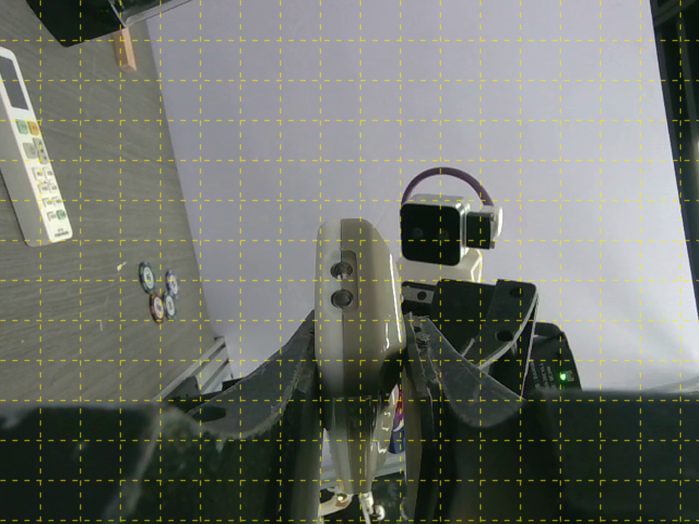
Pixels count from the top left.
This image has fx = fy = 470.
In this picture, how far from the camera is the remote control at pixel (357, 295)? 4.4 inches
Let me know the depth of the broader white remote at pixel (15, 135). 14.4 inches
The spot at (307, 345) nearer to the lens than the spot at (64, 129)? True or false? True
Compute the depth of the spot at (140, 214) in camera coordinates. 24.3 inches
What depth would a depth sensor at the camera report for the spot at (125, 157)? 23.9 inches
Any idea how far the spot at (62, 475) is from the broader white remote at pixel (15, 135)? 16.5 inches
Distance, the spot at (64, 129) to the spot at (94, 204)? 3.0 inches
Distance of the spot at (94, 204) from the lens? 19.8 inches
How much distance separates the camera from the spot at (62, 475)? 1.2 inches
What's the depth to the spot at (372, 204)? 33.9 inches
